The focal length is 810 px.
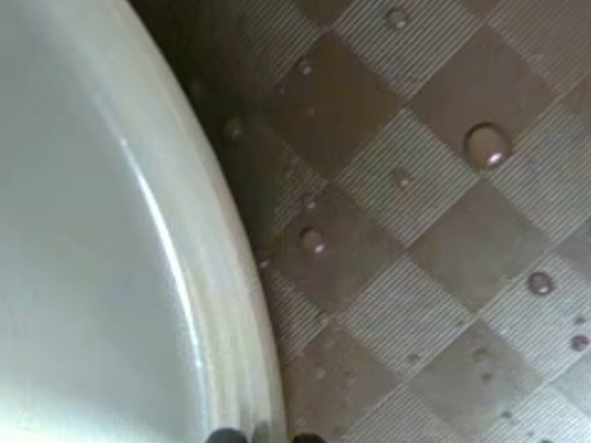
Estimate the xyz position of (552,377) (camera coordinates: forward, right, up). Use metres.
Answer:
(0.103, 0.032, -0.019)

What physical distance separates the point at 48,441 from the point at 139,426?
13 mm

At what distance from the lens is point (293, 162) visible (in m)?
0.098

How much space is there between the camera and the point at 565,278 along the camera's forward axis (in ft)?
0.326

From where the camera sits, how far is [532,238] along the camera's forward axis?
0.324ft

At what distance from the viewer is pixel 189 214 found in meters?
0.098

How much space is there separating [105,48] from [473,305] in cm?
5.5

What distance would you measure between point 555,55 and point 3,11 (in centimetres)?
6.5

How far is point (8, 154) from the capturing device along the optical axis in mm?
98

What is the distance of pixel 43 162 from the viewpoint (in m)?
0.098

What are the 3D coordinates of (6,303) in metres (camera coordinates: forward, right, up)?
(0.103, -0.037, -0.010)

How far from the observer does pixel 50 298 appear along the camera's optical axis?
0.103 metres

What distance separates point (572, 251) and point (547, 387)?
0.059ft

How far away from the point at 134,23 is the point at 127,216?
24mm

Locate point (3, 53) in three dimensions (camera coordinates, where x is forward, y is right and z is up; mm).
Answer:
(95, -35, 20)

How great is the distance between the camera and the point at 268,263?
0.332 ft

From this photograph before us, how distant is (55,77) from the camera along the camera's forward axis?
9.6 centimetres
